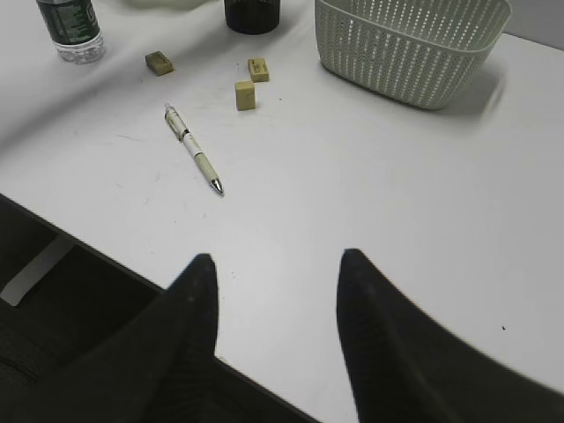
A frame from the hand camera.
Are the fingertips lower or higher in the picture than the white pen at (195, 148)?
Lower
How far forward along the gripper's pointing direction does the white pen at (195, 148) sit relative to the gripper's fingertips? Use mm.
333 millimetres
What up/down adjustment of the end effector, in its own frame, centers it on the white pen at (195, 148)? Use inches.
Down by 2.7 inches
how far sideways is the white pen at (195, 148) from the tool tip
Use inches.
Left by 3.2 inches
